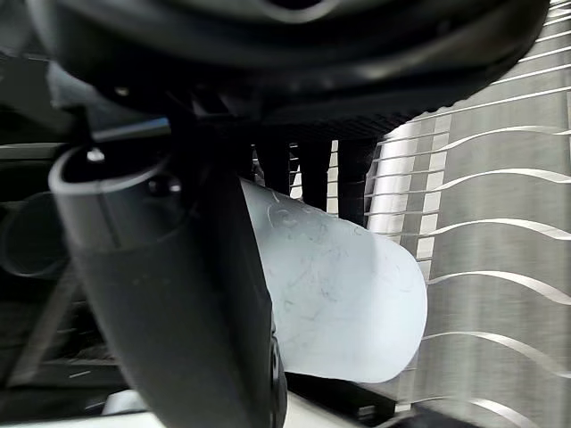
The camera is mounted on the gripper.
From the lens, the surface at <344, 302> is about 9.9 centimetres away.
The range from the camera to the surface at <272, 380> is 7.5 centimetres.
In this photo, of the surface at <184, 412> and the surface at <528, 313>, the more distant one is the surface at <528, 313>.
